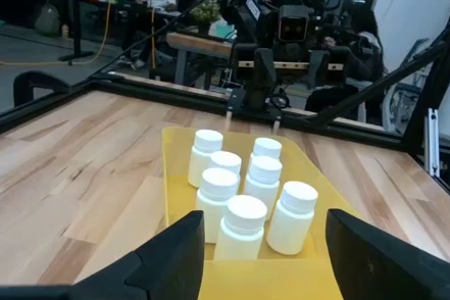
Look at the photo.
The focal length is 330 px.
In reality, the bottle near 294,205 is 3.8 cm wide.
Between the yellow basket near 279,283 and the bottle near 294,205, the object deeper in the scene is the bottle.
